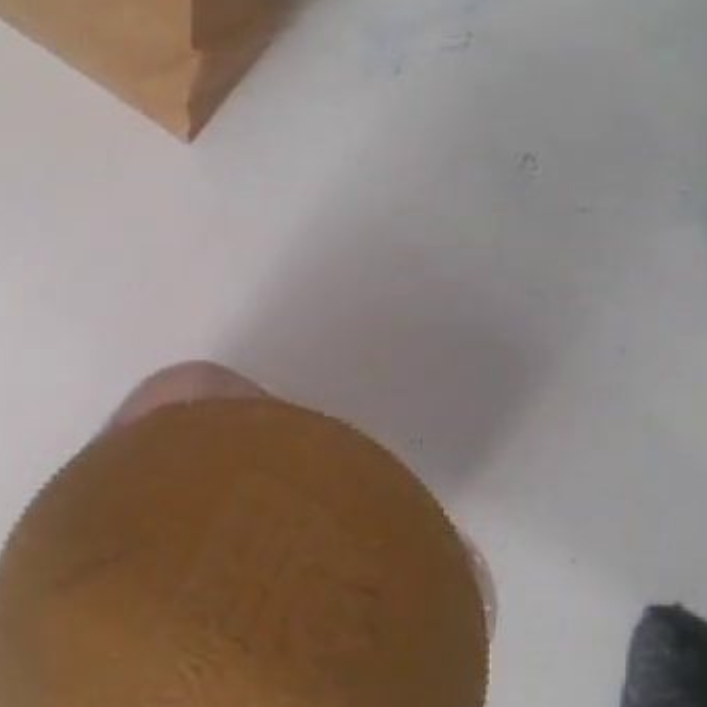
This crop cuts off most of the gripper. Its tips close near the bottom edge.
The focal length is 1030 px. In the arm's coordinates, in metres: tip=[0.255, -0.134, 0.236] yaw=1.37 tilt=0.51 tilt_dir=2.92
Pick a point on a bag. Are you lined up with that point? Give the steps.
Bag: pixel (166, 26)
Spot straight below the gripper: (225, 634)
Offset right in the image ≈ -0.016 m
Offset up in the image ≈ 0.162 m
Image right, in the arm's axes = (cos(yaw), sin(yaw)) = (cos(1.37), sin(1.37)) = (0.199, 0.980)
Image up, in the arm's axes = (-sin(yaw), cos(yaw)) = (-0.980, 0.199)
Move = offset right · image right + offset up · image up = -0.016 · (0.199, 0.980) + 0.162 · (-0.980, 0.199) = (-0.162, 0.017) m
Target = tip + move = (0.255, -0.134) + (-0.162, 0.017) = (0.093, -0.117) m
Distance to move = √((-0.162)² + 0.017²) = 0.163 m
Lined up (within 0.02 m)? 0.163 ≥ 0.02, so no
